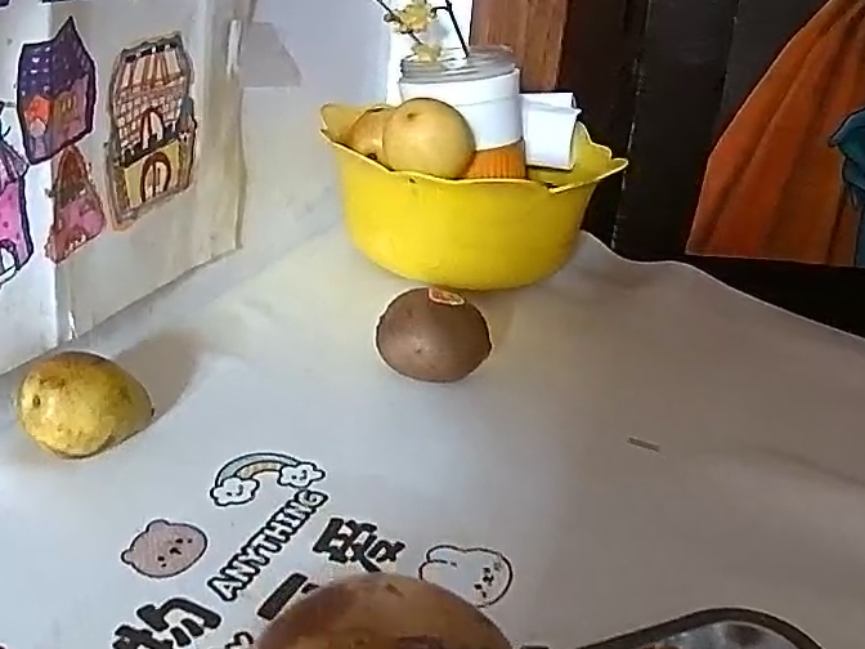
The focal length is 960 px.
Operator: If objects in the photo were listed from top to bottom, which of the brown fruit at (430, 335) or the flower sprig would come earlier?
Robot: the flower sprig
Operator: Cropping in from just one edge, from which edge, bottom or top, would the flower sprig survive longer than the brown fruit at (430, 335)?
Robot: bottom
